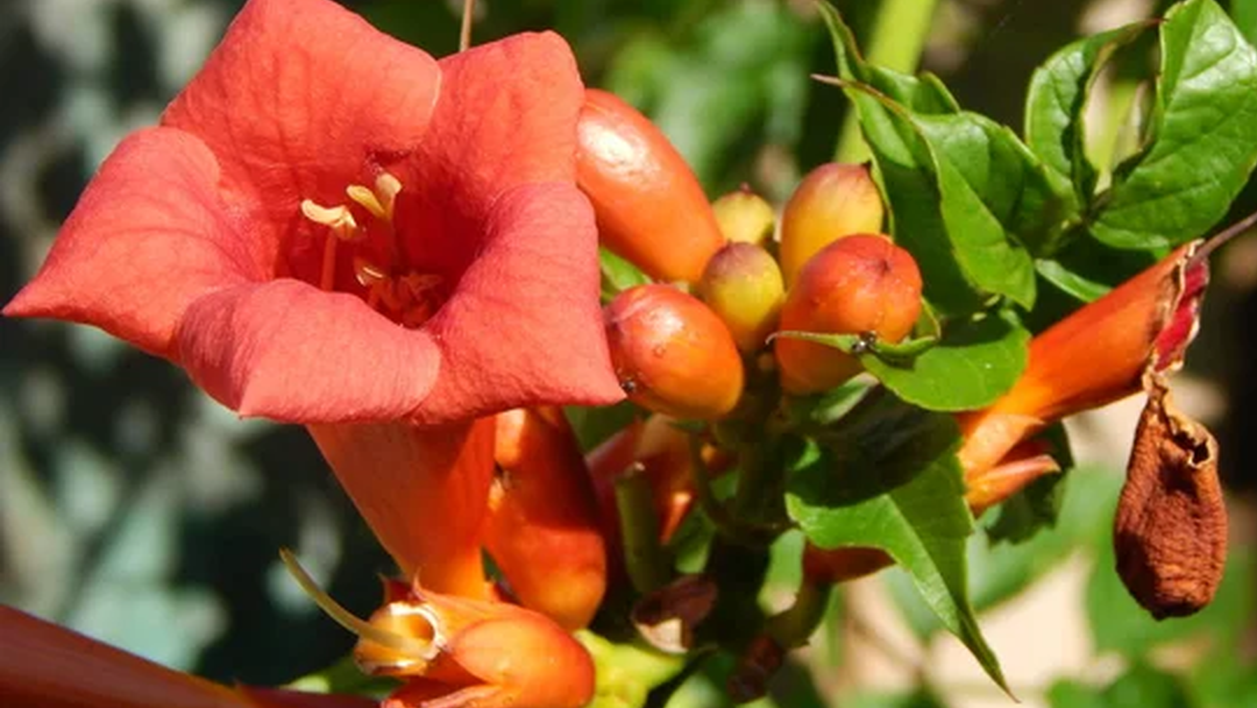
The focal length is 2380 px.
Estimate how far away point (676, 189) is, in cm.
21.7
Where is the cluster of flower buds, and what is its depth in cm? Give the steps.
Position in the image: (736, 273)
Edge pixels: (580, 182), (897, 341)
Apparent span = √((897 - 580)² + (341 - 182)²) = 355 px
Physical span ≈ 3.1 cm
Distance = focal length × physical span / apparent span = 2380 × 3.1 / 355 = 20.8 cm
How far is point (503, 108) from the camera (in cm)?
19.9
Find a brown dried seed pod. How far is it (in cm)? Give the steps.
Position in the image: (1172, 513)
Edge pixels: (1160, 380), (1172, 616)
Apparent span = √((1172 - 1160)² + (616 - 380)²) = 236 px
Physical span ≈ 1.9 cm
Distance = focal length × physical span / apparent span = 2380 × 1.9 / 236 = 19.2 cm
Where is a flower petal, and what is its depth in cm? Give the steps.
Position in the image: (303, 101)
Edge pixels: (166, 124), (436, 66)
Apparent span = √((436 - 166)² + (124 - 66)²) = 276 px
Physical span ≈ 2.4 cm
Distance = focal length × physical span / apparent span = 2380 × 2.4 / 276 = 20.7 cm
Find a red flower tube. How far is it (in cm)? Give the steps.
Position in the image: (1092, 357)
Edge pixels: (962, 457), (1206, 271)
Apparent span = √((1206 - 962)² + (457 - 271)²) = 307 px
Physical span ≈ 2.7 cm
Distance = focal length × physical span / apparent span = 2380 × 2.7 / 307 = 20.9 cm
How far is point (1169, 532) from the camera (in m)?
0.195
